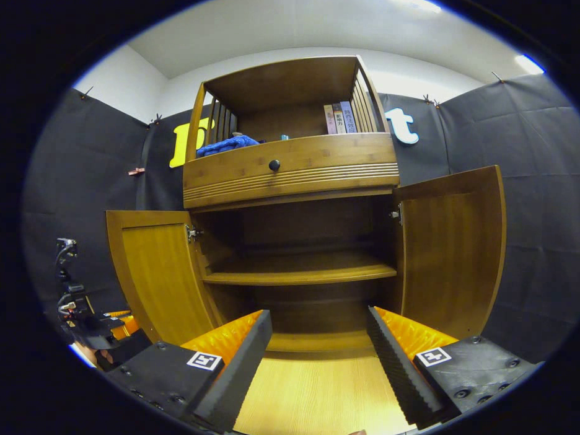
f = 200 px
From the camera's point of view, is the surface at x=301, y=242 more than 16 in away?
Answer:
yes
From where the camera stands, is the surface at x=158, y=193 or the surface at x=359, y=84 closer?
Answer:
the surface at x=359, y=84
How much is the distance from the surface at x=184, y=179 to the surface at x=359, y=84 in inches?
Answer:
~26.9 in
